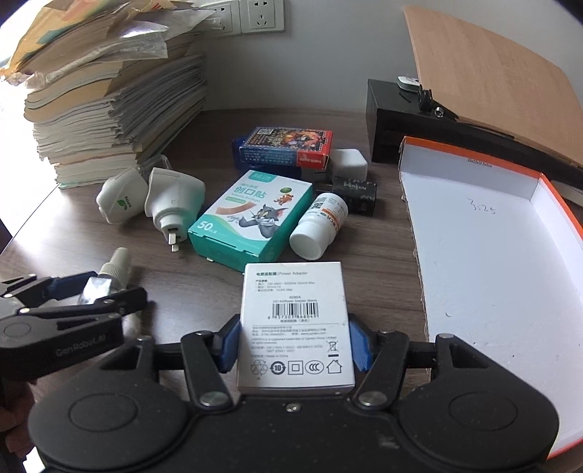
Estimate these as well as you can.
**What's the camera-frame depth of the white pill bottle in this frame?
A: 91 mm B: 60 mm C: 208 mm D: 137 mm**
C

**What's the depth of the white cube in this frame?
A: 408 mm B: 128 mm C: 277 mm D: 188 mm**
C

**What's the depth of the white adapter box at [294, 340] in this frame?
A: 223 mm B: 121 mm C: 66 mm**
B

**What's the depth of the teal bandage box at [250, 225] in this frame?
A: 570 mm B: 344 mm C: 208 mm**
C

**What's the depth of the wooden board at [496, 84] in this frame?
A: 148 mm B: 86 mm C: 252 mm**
C

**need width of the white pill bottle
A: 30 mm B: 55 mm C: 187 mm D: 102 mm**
A

